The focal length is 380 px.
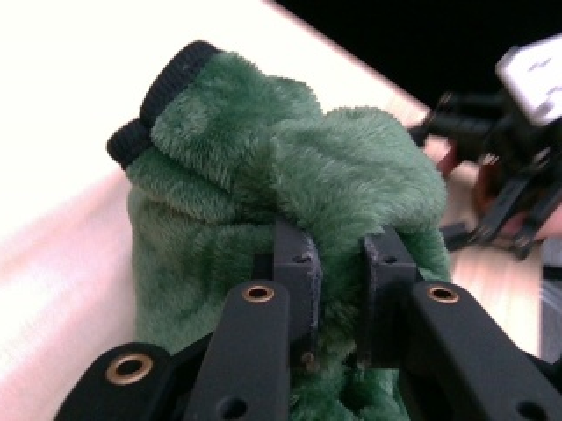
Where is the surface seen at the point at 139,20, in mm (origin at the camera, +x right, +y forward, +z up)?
(-109, 296, 147)

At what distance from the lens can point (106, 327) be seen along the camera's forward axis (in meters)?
0.17

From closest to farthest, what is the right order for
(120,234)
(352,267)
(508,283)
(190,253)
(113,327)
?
(352,267) → (190,253) → (113,327) → (120,234) → (508,283)

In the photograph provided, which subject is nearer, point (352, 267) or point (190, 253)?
point (352, 267)

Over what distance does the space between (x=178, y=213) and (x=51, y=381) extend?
9.4cm

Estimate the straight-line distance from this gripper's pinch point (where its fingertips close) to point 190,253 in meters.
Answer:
0.04

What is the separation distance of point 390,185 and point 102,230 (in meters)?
0.15

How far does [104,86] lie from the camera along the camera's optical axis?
0.25 m

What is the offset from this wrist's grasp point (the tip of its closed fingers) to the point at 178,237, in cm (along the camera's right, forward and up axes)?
(-4.5, 0.7, -0.1)

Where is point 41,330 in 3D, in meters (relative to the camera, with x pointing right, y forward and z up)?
(-0.100, 0.161, -0.050)

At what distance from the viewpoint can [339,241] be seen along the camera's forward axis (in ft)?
0.29

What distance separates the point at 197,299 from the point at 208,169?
4.1 centimetres

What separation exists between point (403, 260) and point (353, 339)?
23 mm

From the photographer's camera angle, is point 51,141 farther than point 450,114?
No

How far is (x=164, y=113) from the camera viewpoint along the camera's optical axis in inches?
4.58

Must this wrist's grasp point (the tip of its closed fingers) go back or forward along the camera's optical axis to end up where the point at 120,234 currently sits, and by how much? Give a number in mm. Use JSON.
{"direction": "forward", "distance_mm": 83}

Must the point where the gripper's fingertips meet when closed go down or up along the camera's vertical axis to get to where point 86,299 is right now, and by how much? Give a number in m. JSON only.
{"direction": "down", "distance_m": 0.033}

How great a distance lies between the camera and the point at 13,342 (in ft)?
0.51

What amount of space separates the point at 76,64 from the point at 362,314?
0.25 m

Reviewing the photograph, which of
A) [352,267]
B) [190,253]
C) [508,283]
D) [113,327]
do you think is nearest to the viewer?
[352,267]

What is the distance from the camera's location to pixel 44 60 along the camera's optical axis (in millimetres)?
242

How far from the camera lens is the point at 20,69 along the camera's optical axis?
0.760ft

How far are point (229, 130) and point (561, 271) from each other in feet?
3.88

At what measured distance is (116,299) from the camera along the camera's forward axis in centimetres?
17.9

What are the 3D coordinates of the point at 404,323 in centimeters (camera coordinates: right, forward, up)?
(2.5, 7.6, -2.3)

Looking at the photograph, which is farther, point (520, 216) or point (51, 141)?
point (520, 216)

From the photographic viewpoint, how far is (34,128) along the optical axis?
0.696ft
